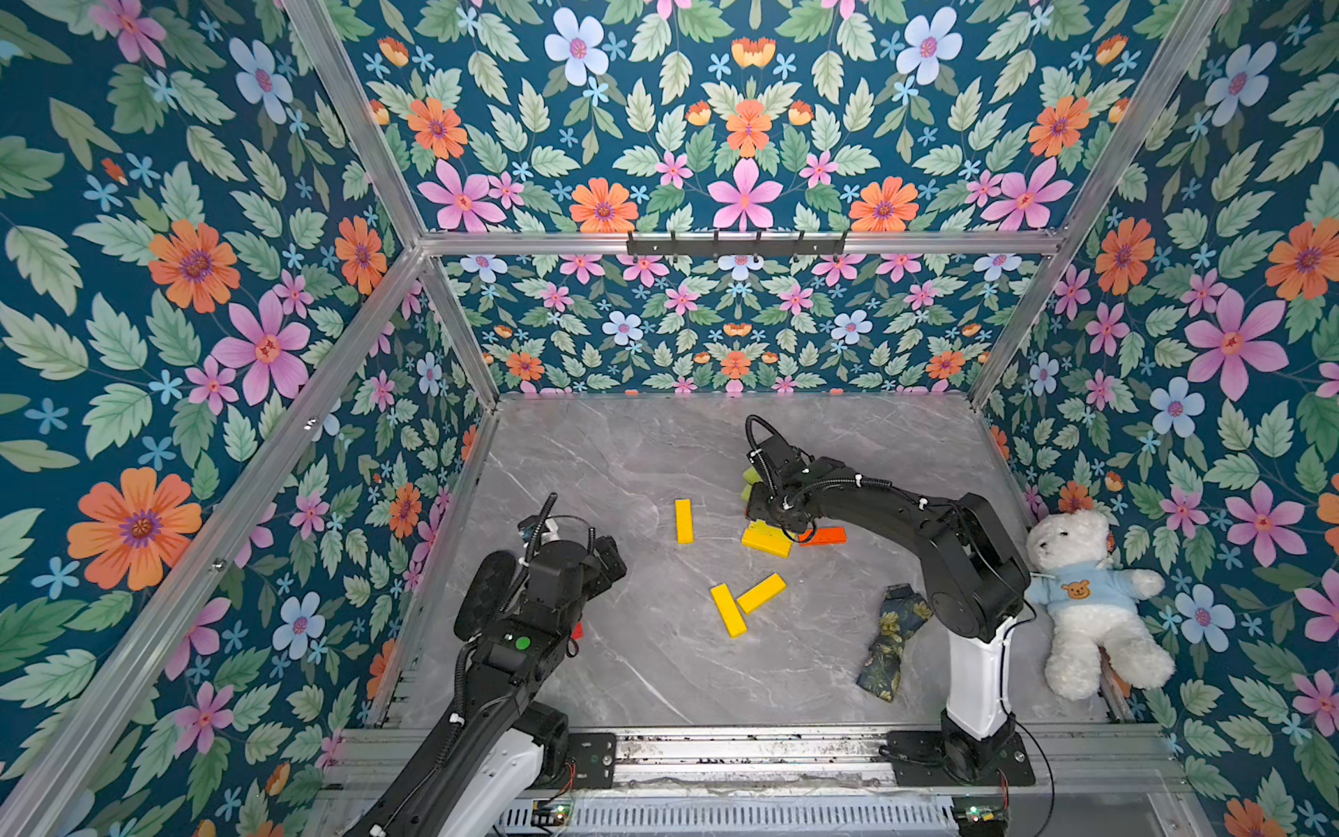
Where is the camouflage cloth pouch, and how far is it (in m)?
(879, 673), 0.805 m
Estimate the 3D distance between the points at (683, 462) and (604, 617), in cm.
36.0
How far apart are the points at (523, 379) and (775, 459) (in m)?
0.736
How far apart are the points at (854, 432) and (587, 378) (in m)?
0.639
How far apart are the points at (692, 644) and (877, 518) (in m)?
0.427
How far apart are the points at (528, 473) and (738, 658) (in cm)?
57.7
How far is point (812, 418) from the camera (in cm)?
118.5
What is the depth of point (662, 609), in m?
0.901
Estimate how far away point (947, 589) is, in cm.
52.2
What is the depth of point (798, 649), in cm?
85.9
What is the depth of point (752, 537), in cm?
98.2
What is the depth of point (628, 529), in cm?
100.4
